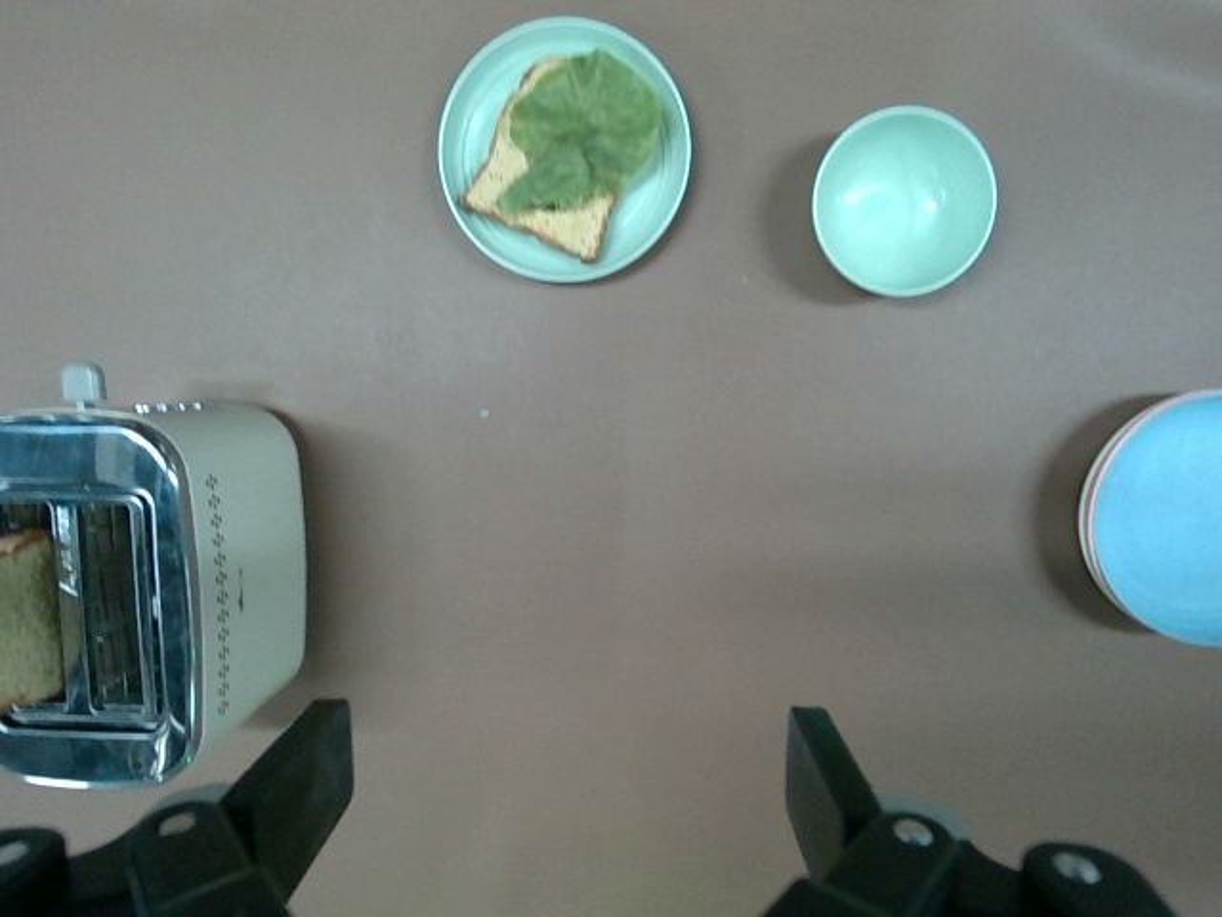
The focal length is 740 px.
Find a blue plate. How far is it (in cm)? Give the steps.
Position in the image: (1169, 518)
Edges: (1149, 407), (1149, 629)
Size in pixels = 629 - 407 = 222 px
True size ≈ 17.6 cm
Depth = focal length × true size / size in pixels = 740 × 17.6 / 222 = 58.7 cm
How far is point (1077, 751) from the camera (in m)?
0.632
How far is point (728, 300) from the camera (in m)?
0.607
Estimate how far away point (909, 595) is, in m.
0.625
